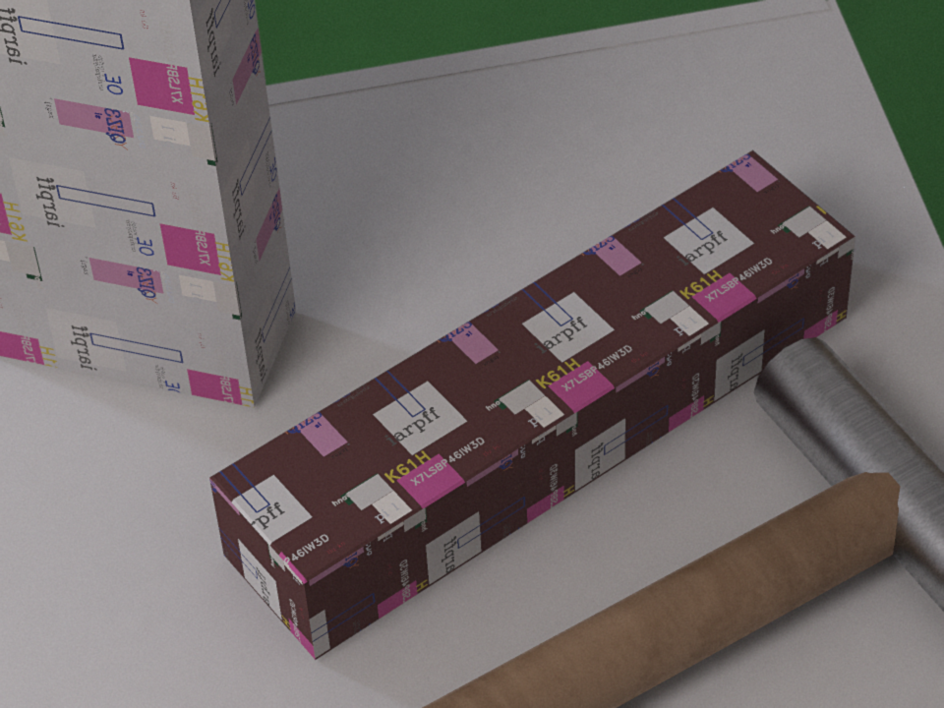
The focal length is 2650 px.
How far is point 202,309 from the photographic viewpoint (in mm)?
771

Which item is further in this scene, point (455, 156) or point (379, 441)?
point (455, 156)

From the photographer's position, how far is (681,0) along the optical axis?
4.800ft

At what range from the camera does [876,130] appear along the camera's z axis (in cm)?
86.7

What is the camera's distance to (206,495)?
2.564ft

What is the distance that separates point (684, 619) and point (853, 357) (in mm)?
126

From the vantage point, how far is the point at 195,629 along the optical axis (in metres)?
0.751

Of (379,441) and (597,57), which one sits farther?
(597,57)

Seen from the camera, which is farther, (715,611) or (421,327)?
(421,327)

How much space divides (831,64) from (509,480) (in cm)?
22.1

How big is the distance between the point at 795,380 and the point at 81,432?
8.42 inches

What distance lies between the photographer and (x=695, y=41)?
0.897 m

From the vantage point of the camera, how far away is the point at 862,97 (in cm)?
87.7

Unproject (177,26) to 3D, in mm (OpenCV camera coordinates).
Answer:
(-76, -84, 682)

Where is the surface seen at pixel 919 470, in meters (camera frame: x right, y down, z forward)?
(0.126, 0.033, 0.745)

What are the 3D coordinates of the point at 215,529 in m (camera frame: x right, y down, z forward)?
(-0.075, 0.051, 0.773)

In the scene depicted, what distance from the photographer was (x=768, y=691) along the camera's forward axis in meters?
0.731

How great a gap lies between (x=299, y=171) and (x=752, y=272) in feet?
0.549

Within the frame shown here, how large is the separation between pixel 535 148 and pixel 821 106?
96mm

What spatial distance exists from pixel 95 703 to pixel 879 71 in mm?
798

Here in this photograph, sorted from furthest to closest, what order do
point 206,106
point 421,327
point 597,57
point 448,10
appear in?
point 448,10
point 597,57
point 421,327
point 206,106

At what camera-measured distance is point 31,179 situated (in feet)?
2.450

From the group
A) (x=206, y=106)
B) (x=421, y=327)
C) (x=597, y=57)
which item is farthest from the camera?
(x=597, y=57)
